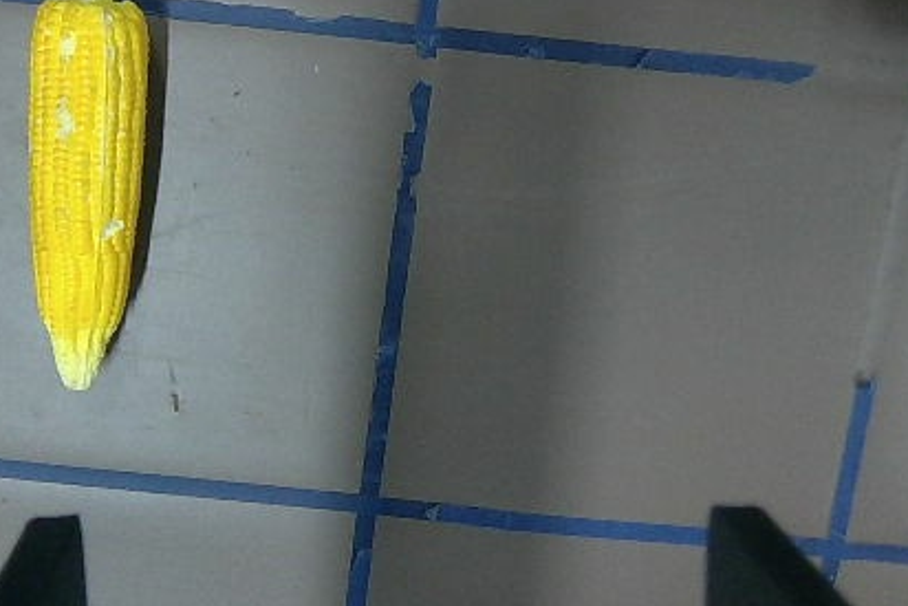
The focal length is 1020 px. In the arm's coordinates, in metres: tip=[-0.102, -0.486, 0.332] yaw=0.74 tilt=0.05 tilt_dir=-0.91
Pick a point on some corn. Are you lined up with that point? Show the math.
Corn: pixel (89, 60)
Going straight down, the gripper lands at: (336, 180)
Offset right in the image ≈ -0.108 m
Offset up in the image ≈ 0.059 m
Image right, in the arm's axes = (cos(yaw), sin(yaw)) = (cos(0.74), sin(0.74)) = (0.738, 0.674)
Image up, in the arm's axes = (-sin(yaw), cos(yaw)) = (-0.674, 0.738)
Move = offset right × image right + offset up × image up = -0.108 × (0.738, 0.674) + 0.059 × (-0.674, 0.738) = (-0.119, -0.029) m
Target = tip + move = (-0.102, -0.486) + (-0.119, -0.029) = (-0.221, -0.515) m
Length of the move = √((-0.119)² + (-0.029)²) = 0.122 m
Lined up (within 0.02 m)? 0.122 ≥ 0.02, so no
